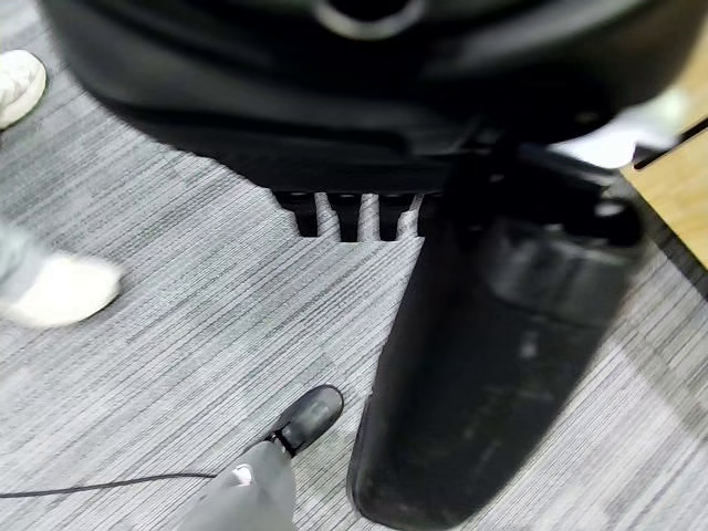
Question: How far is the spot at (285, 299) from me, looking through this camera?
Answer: 0.613 meters

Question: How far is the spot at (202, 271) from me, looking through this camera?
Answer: 0.611 meters

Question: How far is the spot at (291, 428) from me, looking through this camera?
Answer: 0.542 meters

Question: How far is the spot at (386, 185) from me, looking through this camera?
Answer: 0.079 meters

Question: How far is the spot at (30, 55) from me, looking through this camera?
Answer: 0.635 meters

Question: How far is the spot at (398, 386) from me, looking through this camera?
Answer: 0.070 meters

